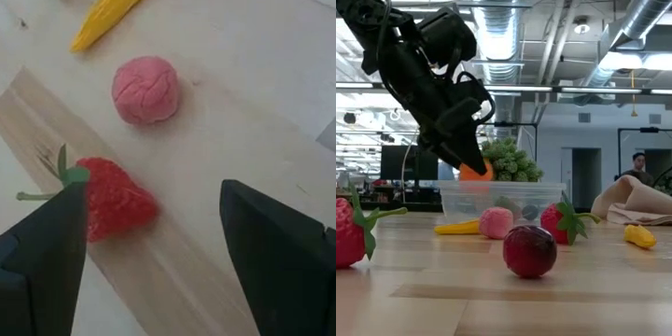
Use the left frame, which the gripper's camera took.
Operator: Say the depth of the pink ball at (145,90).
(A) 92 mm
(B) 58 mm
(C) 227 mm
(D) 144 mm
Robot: D
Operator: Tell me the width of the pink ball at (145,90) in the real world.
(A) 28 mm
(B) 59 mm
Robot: A
